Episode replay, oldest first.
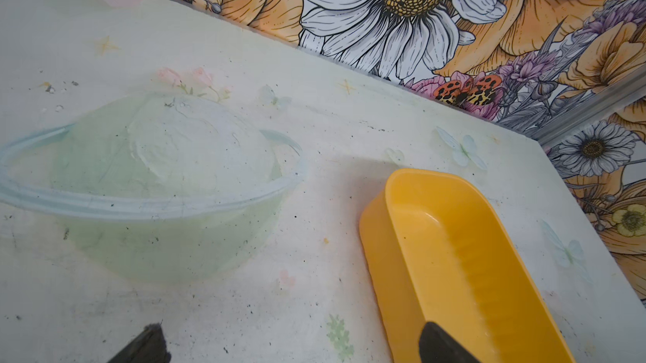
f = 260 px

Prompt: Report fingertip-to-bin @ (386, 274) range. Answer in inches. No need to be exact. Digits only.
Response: 7

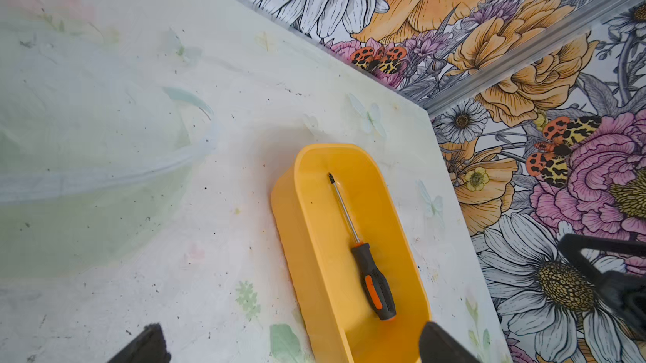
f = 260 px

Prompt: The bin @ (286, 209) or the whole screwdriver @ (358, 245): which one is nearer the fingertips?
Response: bin

